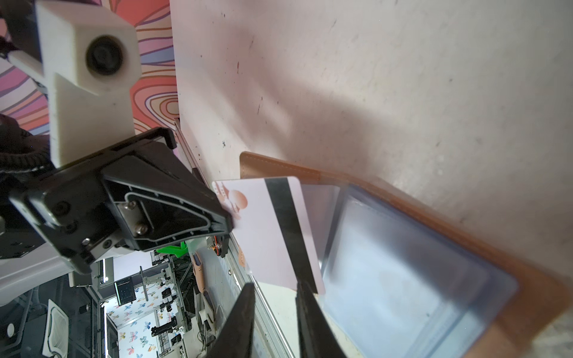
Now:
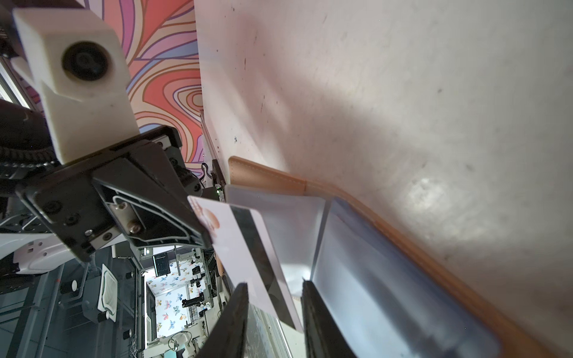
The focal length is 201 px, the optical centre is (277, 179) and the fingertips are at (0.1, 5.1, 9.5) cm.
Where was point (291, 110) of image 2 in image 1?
[294, 109]
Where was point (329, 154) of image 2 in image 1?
[339, 146]
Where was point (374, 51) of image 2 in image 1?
[386, 51]
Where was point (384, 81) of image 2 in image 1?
[397, 75]
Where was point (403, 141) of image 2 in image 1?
[416, 126]
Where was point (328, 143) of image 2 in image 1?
[337, 135]
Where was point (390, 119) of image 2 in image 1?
[403, 108]
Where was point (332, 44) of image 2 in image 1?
[342, 45]
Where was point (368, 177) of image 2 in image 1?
[382, 161]
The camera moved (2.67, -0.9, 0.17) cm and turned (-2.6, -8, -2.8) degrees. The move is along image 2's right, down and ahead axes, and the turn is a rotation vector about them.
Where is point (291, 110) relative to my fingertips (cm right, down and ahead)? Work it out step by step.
Same point in image 1: (294, 109)
Lens distortion: small
With the camera's turn undone = (294, 109) rotated by (2.6, 8, 2.8) degrees = (327, 98)
Shift in x = 327 - 291 = 36 px
Pixels from centre = 327 - 277 = 50 px
Depth = (focal length · move right - pixels from centre · move ahead) / shift = (201 · 2.67 - 50 · 0.17) / 36 = (536.67 - 8.5) / 36 = 528.17 / 36 = 14.7 cm
Right of the camera ≈ 1.0 cm
Down from the camera ≈ -4.7 cm
From the fingertips = (right, down, depth) - fingertips = (1.0, -4.7, 14.7) - (0.1, 5.1, 9.5) = (0.9, -9.8, 5.2) cm
Would the fingertips close on that exact spot? no
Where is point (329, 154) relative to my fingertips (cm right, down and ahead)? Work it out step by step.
Same point in image 1: (339, 146)
Lens distortion: small
With the camera's turn undone = (339, 146) rotated by (2.6, 8, 2.8) degrees = (374, 138)
Shift in x = 374 - 329 = 45 px
Pixels from centre = 374 - 277 = 97 px
Depth = (focal length · move right - pixels from centre · move ahead) / shift = (201 · 2.67 - 97 · 0.17) / 45 = (536.67 - 16.49) / 45 = 520.18 / 45 = 11.6 cm
Right of the camera = (x - centre x) · depth / focal length = (329 - 277) · 11.6 / 201 = 3.0 cm
Down from the camera = (y - centre y) · depth / focal length = (154 - 179) · 11.6 / 201 = -1.4 cm
From the fingertips = (right, down, depth) - fingertips = (3.0, -1.4, 11.6) - (0.1, 5.1, 9.5) = (2.9, -6.5, 2.1) cm
Would the fingertips close on that exact spot? no
